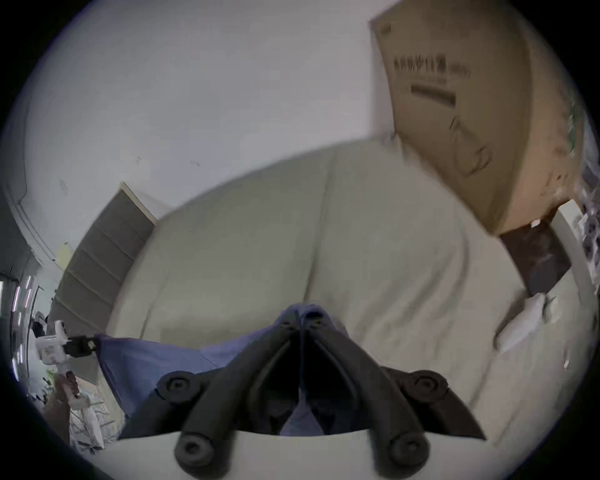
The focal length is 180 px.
What depth does the camera see the surface at (318, 292) at (cm)?
28.9 cm
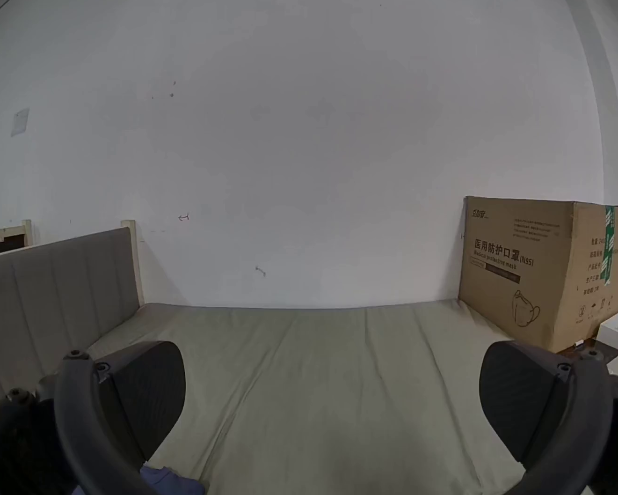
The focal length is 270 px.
What depth does the camera see the surface at (518, 321) at (cm)?
72.8 cm
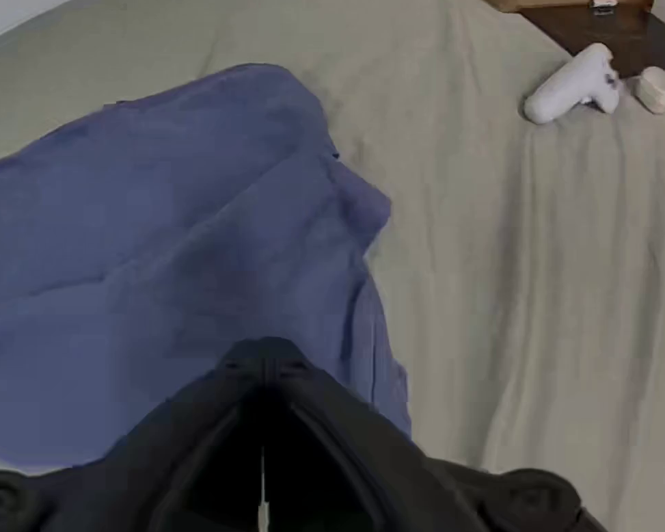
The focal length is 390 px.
What depth does the camera see the surface at (189, 63) at (cm)?
39.2 cm
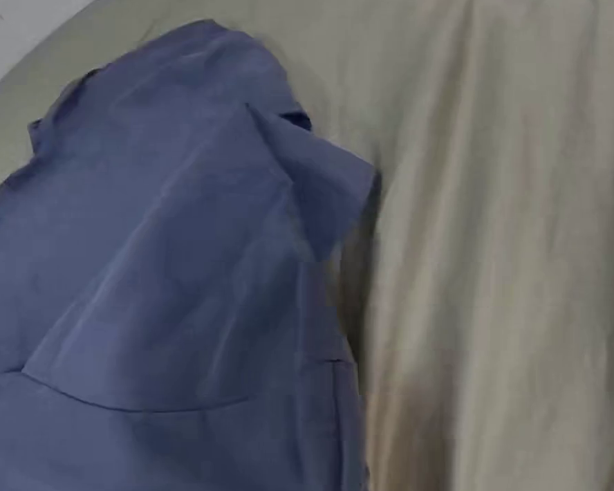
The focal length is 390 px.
What depth does the camera see the surface at (256, 132) at (cm)?
20.5 cm
